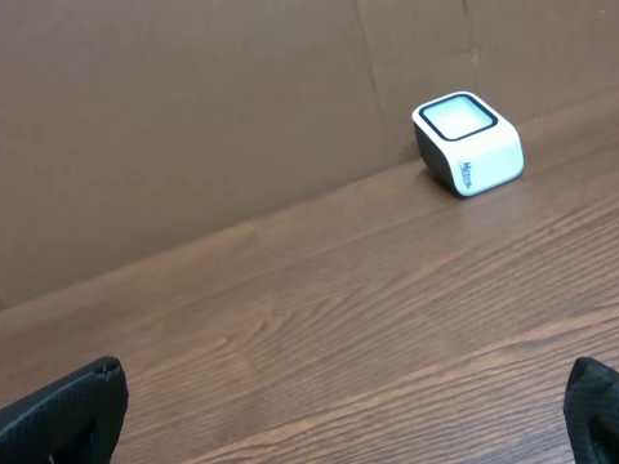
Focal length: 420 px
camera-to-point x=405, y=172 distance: 59.6 cm
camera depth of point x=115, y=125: 58.4 cm
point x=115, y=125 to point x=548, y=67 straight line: 62.2 cm
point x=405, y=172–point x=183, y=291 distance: 34.0 cm
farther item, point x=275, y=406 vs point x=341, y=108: Point x=341, y=108
